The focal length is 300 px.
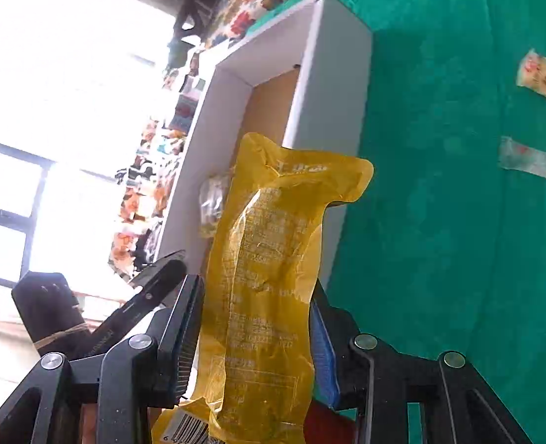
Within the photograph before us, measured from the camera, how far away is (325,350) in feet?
0.275

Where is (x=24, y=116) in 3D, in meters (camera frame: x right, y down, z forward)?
(-2.448, -1.020, 2.122)

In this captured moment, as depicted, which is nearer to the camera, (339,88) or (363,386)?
(363,386)

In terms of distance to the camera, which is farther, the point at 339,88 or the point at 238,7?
the point at 238,7

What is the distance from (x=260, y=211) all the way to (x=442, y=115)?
0.806 ft

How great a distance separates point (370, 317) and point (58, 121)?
328.1cm

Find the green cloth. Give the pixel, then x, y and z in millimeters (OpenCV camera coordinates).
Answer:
(450, 224), at (156, 4, 234)

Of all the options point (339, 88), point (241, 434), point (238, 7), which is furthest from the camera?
point (238, 7)

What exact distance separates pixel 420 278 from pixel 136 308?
242 millimetres

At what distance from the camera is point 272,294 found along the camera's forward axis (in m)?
0.116

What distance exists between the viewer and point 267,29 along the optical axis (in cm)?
38.8

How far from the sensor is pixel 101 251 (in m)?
2.922

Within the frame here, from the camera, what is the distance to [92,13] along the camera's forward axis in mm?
1674

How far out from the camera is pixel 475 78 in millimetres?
227

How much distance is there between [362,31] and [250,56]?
0.700ft

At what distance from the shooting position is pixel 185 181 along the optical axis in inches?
21.07

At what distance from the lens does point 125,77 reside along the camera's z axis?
108.87 inches

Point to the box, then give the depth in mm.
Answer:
(316,75), 292 mm

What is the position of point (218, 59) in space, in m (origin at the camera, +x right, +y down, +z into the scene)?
(-0.102, -0.311, 0.519)

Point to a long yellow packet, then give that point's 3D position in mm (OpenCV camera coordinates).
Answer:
[267,224], at (-2, 1, 118)
